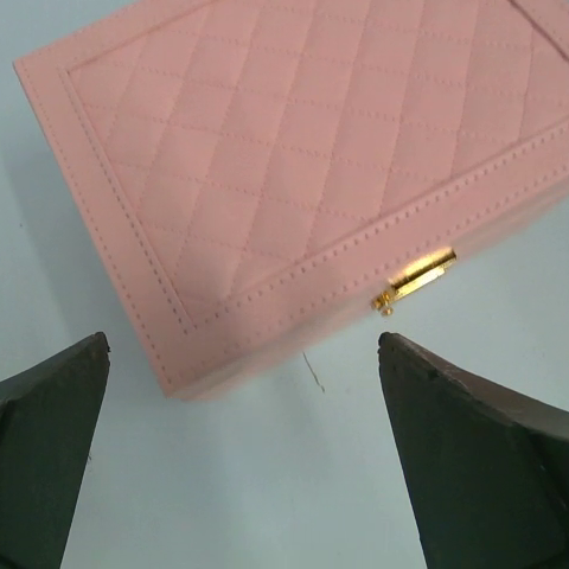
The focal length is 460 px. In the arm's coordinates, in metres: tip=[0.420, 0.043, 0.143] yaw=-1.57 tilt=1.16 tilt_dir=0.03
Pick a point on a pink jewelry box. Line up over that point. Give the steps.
Pink jewelry box: at (281, 165)
Spot straight below the gripper: (246, 352)
Error right in the image ≈ 0.015 m
Error up in the image ≈ 0.075 m
Image right, in the arm's axes = (cos(yaw), sin(yaw)) = (cos(-1.57), sin(-1.57)) = (0.001, -1.000)
Image up, in the arm's axes = (-sin(yaw), cos(yaw)) = (1.000, 0.001)
Move = error right × image right + error up × image up = 0.015 × (0.001, -1.000) + 0.075 × (1.000, 0.001) = (0.075, -0.015) m
Goal = tip + move = (0.420, 0.043) + (0.075, -0.015) = (0.495, 0.028) m
Length of the move = √(0.075² + (-0.015)²) = 0.076 m
Lined up before the move (within 0.02 m)? 0.076 ≥ 0.02, so no
